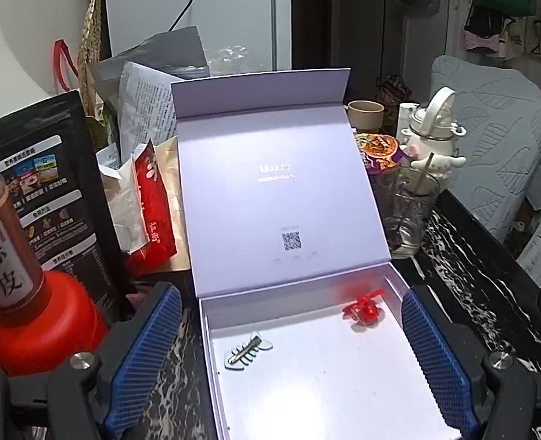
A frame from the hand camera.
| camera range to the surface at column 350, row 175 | 42 centimeters |
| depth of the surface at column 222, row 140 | 42 centimeters |
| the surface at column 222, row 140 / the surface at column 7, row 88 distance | 34 centimeters |
